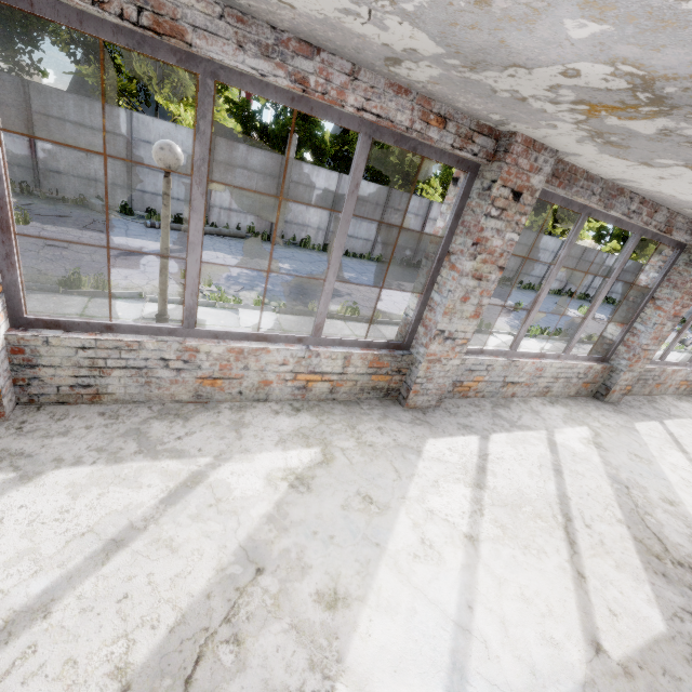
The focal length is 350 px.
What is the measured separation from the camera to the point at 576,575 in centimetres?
294

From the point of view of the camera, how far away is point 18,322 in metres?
2.78

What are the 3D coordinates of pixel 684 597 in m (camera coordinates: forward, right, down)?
(3.03, 2.97, 2.20)

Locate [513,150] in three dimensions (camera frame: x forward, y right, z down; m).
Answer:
(3.24, 1.56, -1.83)

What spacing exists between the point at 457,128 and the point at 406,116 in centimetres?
55

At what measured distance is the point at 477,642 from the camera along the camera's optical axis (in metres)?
2.27

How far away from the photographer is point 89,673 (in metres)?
1.70

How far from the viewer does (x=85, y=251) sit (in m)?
9.59

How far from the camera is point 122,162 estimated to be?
1388cm

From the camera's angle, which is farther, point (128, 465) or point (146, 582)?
point (128, 465)

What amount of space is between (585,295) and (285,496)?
32.0 meters

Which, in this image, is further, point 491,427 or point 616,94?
point 491,427

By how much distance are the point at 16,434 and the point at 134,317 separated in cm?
493

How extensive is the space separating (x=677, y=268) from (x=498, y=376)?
351cm

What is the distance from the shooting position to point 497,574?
108 inches

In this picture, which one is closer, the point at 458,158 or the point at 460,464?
the point at 458,158

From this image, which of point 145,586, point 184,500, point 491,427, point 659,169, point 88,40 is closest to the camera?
point 145,586

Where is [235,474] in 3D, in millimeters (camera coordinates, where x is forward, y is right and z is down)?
(2941, -942, 1089)

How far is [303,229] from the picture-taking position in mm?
17750

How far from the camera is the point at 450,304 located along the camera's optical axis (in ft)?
12.8

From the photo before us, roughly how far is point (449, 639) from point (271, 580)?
47.8 inches

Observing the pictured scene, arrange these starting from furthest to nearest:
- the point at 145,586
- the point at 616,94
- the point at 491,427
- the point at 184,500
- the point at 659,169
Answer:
the point at 491,427 > the point at 659,169 > the point at 184,500 > the point at 145,586 > the point at 616,94

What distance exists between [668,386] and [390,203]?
1494 centimetres
